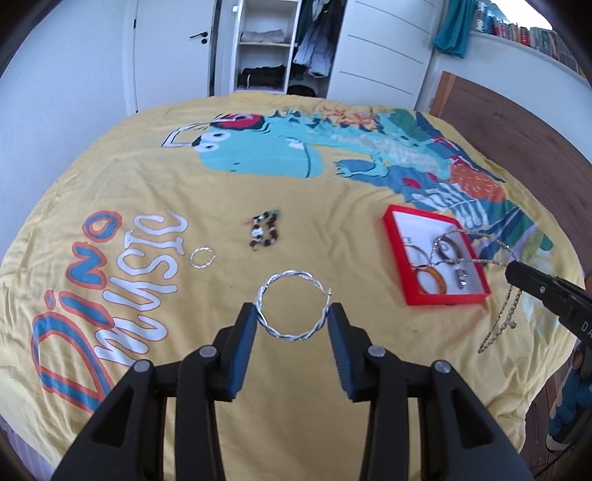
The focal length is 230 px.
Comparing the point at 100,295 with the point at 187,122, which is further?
the point at 187,122

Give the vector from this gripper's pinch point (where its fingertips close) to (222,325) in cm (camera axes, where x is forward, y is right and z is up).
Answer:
(13.2, -8.8, -6.1)

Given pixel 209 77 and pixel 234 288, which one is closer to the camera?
pixel 234 288

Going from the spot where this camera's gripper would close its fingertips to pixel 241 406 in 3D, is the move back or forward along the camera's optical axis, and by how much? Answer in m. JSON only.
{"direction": "forward", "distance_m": 0.067}

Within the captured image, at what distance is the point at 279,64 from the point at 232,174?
61.64 inches

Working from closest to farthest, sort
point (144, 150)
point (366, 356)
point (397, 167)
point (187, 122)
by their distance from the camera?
point (366, 356), point (144, 150), point (397, 167), point (187, 122)

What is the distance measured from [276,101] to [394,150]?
0.61 metres

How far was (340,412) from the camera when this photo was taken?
0.680 ft

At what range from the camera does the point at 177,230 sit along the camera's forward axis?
34.7 cm

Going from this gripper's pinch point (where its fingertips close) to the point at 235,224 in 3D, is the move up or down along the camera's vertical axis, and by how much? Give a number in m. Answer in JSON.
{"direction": "up", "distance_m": 0.077}

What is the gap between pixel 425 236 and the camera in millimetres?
431

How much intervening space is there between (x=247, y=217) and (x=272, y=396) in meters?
0.29

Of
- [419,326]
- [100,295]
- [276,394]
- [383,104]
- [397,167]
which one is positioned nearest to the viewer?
[276,394]

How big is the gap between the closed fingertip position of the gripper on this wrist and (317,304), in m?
0.18

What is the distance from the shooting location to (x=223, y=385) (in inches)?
2.54

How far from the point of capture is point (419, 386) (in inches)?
2.43

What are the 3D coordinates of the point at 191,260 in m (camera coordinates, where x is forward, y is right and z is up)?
(0.317, -0.153, -0.017)

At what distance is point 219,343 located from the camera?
0.08m

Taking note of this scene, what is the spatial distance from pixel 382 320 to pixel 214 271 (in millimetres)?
251

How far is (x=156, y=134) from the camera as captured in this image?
60.1 centimetres

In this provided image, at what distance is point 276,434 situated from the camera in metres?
0.18

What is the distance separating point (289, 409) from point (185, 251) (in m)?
0.27

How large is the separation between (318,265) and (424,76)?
1.89 m

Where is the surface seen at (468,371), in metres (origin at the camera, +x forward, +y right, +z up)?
(0.240, 0.278, -0.194)

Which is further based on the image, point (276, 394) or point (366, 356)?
point (276, 394)

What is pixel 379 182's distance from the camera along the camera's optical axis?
21.00 inches

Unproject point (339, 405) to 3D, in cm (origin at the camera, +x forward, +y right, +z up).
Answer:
(21.3, 5.3, -18.0)
